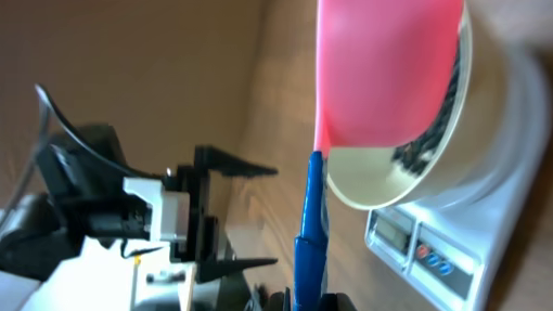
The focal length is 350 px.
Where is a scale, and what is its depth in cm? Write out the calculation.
Position in the image: (438, 236)
Edges: (409, 284), (550, 117)
Size in pixels = √((550 − 409)² + (284 − 117)²) = 219 px
Real size ≈ 17.9 cm
Distance = focal length × real size ÷ size in pixels = 350 × 17.9 ÷ 219 = 28.6 cm
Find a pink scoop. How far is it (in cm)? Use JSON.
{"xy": [387, 35], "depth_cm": 10.6}
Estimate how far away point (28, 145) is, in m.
0.829
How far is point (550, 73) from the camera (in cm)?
24.4
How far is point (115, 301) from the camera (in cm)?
203.0
